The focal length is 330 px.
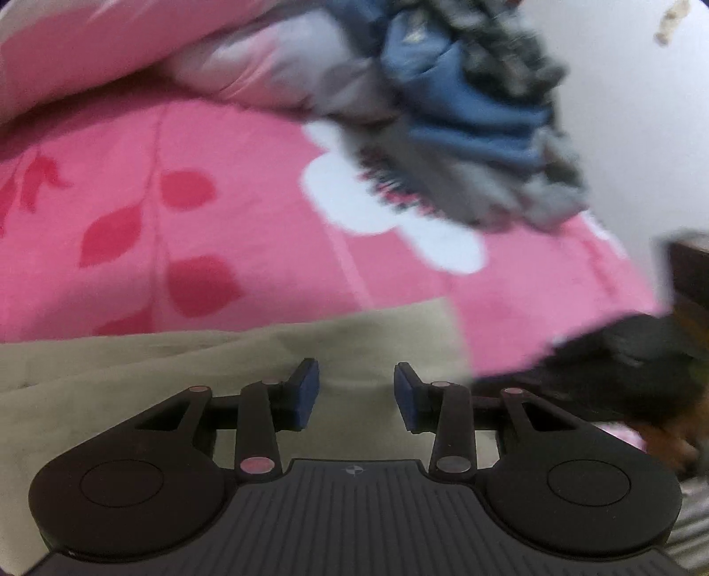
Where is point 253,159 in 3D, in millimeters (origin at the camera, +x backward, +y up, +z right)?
(-257, 113, -89)

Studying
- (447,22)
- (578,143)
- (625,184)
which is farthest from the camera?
(578,143)

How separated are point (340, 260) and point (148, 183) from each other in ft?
0.52

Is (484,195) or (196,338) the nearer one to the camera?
(196,338)

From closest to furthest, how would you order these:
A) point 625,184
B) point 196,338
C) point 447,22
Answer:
point 196,338 < point 447,22 < point 625,184

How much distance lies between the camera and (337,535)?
0.148 ft

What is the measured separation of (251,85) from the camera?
0.28 m

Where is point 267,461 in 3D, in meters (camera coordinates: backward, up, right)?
(-0.063, -0.037, -0.019)

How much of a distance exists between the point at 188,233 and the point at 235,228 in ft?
0.11

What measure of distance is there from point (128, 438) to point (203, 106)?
0.33 metres

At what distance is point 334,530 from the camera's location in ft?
0.15

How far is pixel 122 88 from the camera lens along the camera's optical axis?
0.24m

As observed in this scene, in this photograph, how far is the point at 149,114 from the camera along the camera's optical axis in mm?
240

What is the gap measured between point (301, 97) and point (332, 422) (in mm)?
305

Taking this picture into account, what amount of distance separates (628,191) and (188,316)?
64.76 inches

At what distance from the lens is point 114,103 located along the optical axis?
0.748 ft

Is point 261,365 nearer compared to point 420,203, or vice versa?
point 261,365

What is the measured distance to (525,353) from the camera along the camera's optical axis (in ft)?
0.80

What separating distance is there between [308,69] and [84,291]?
0.913ft

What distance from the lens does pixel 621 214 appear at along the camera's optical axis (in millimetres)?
1113

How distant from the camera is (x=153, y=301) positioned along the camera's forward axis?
16.0 centimetres

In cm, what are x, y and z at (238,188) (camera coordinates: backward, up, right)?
(-23.2, 7.9, -9.1)

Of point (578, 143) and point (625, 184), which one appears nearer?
point (625, 184)
